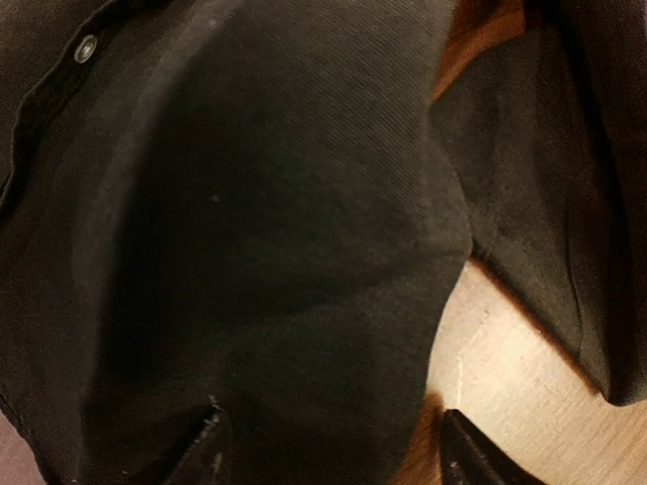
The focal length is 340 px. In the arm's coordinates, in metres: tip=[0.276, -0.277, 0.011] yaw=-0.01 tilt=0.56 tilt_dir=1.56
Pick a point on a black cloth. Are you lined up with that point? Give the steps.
Black cloth: pixel (246, 212)
Going straight down, the gripper lands at: (335, 428)
Gap right in the picture ≈ -0.023 m
Gap up in the picture ≈ 0.062 m
Picture right, in the arm's axes = (cos(yaw), sin(yaw)) = (cos(-0.01), sin(-0.01)) = (1.000, -0.010)
Picture up, in the arm's axes = (-sin(yaw), cos(yaw)) = (0.010, 1.000)
Move = gap right × picture right + gap up × picture up = -0.023 × (1.000, -0.010) + 0.062 × (0.010, 1.000) = (-0.022, 0.062) m
Goal = tip + move = (0.276, -0.277) + (-0.022, 0.062) = (0.254, -0.215) m
Length of the move = √((-0.022)² + 0.062²) = 0.066 m
Lined up (within 0.02 m)? 0.066 ≥ 0.02, so no
